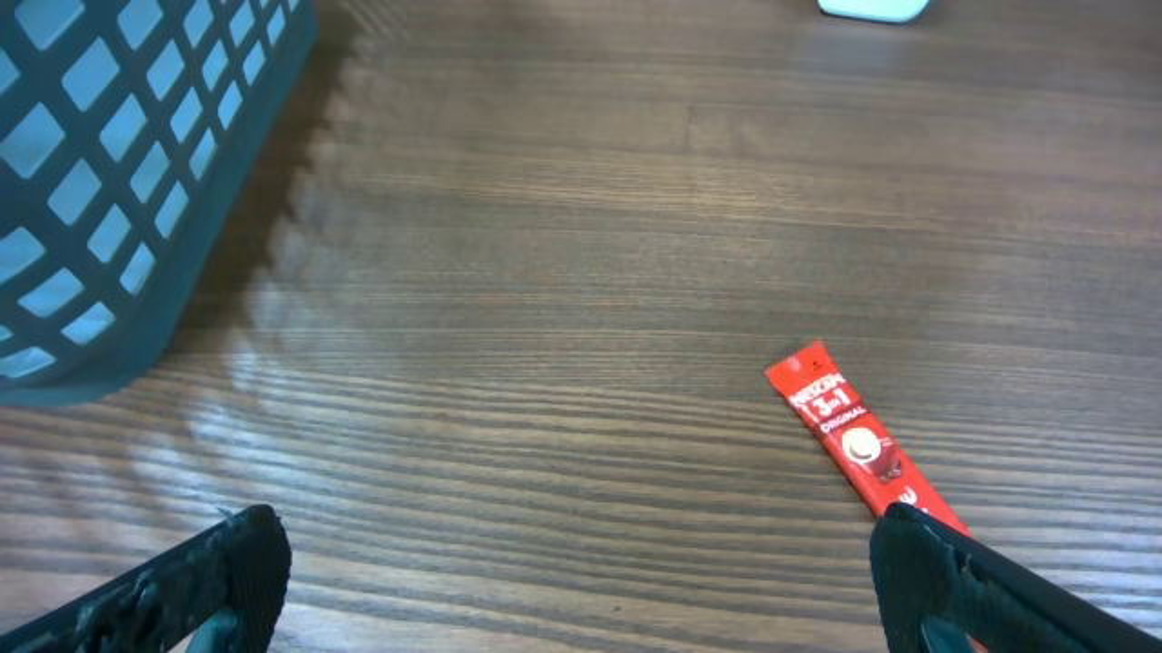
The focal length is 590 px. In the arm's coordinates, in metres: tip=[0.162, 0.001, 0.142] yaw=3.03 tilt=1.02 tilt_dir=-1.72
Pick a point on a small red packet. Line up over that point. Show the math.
Small red packet: pixel (874, 461)
Going straight down, the gripper lands at: (552, 628)
Offset right in the image ~ 0.141 m
Offset up in the image ~ 0.068 m
Image right, in the arm's axes = (cos(yaw), sin(yaw)) = (cos(3.03), sin(3.03)) = (-0.994, 0.111)
Image up, in the arm's axes = (-sin(yaw), cos(yaw)) = (-0.111, -0.994)
Move = offset right * image right + offset up * image up = 0.141 * (-0.994, 0.111) + 0.068 * (-0.111, -0.994) = (-0.148, -0.052) m
New position = tip + move = (0.162, 0.001) + (-0.148, -0.052) = (0.014, -0.051) m
Length of the move = sqrt((-0.148)**2 + (-0.052)**2) = 0.157 m
Lined up before the move (within 0.02 m)? 0.157 >= 0.02, so no
